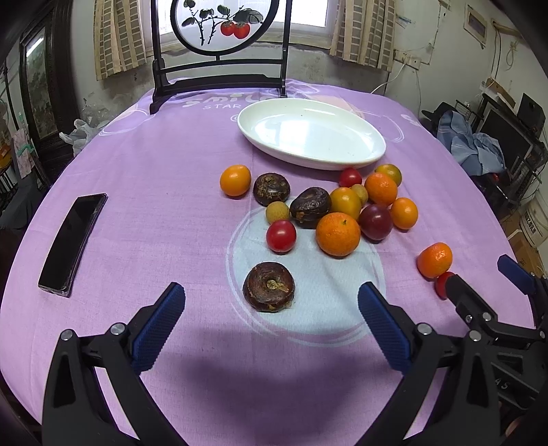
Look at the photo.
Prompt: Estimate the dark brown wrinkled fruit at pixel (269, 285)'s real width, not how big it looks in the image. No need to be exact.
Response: Approximately 4 centimeters.

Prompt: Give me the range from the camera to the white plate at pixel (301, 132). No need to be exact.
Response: It's 35 centimeters away.

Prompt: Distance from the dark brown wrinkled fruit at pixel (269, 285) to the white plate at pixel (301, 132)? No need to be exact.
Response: Looks like 29 centimeters.

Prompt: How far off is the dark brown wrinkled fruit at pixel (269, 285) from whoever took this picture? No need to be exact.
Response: I'd estimate 16 centimeters.

